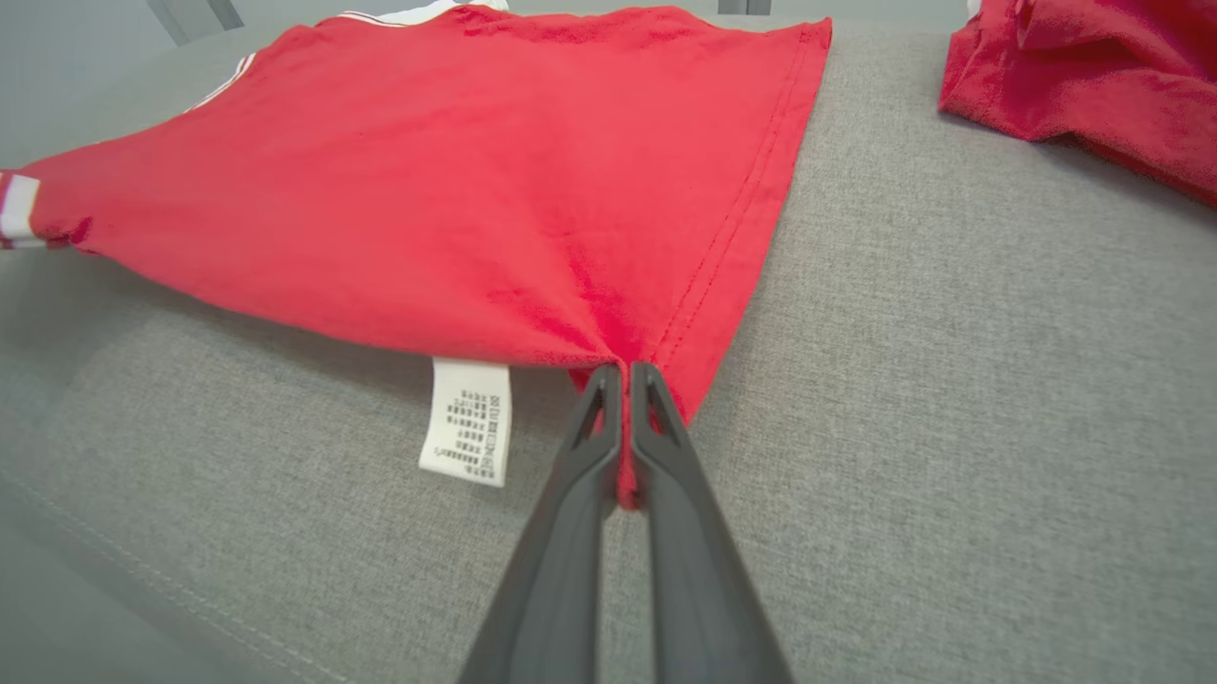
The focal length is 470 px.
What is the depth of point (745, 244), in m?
0.177
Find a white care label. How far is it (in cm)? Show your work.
Pixel: (467, 423)
Edge pixels: (461, 478), (477, 362)
Size in pixels = √((477 − 461)² + (478 − 362)²) = 117 px
Physical size ≈ 3.0 cm
Depth = focal length × physical size ÷ size in pixels = 470 × 3.0 ÷ 117 = 12.1 cm
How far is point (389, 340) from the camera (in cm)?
15.5
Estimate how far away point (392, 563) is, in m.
0.143
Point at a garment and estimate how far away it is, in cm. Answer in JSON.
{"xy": [494, 189], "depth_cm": 21.3}
